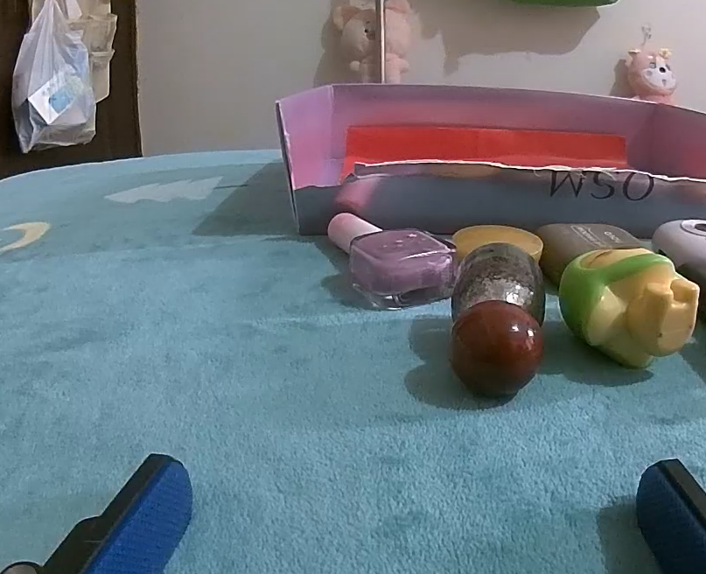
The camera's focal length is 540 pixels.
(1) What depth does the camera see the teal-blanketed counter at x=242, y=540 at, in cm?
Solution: 10.0 cm from the camera.
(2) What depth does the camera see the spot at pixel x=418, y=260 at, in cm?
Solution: 19.9 cm from the camera.
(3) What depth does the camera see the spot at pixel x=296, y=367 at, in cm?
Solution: 16.2 cm from the camera.
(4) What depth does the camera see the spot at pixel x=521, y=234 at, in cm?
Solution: 22.1 cm from the camera.
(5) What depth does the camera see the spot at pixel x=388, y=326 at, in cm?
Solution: 18.4 cm from the camera.
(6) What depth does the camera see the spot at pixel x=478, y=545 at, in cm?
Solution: 9.6 cm from the camera.
